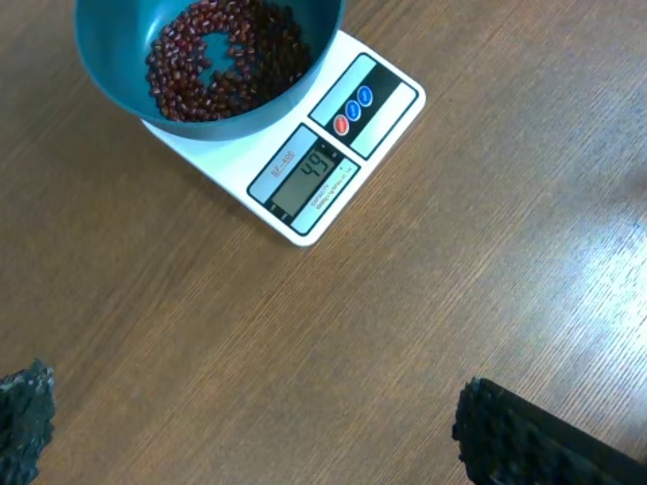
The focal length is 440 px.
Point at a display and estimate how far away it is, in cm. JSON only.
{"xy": [317, 166], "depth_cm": 32.2}
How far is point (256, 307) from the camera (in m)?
0.32
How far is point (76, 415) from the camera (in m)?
0.32
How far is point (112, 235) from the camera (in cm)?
34.9
